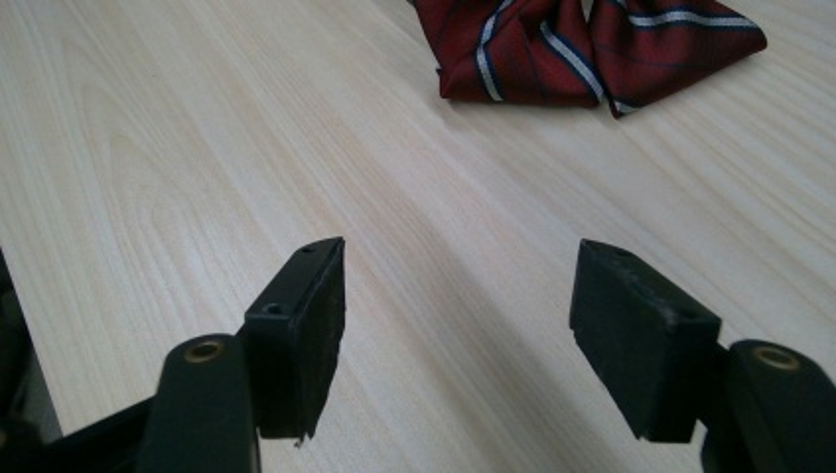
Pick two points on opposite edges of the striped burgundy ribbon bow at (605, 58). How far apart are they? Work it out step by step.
True span ≈ 12.3 cm
Edges: (436, 58), (742, 58)
Span in pixels = 742 − 436 = 306 px
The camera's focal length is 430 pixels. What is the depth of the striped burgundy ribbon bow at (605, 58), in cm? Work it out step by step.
Depth = focal length × true span / span in pixels = 430 × 12.3 / 306 = 17.3 cm
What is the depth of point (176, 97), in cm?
21.5
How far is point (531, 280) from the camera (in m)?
0.160
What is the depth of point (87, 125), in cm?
21.8
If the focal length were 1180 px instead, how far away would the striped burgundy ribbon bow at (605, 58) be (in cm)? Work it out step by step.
Depth = focal length × true span / span in pixels = 1180 × 12.3 / 306 = 47.4 cm
